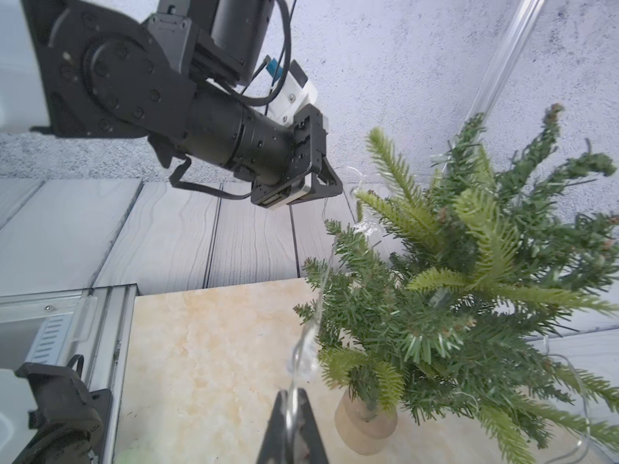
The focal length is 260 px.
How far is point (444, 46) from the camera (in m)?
0.474
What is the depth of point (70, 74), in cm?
12.4
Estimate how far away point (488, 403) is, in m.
0.188
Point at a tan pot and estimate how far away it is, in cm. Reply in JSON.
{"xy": [365, 427], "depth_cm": 35.5}
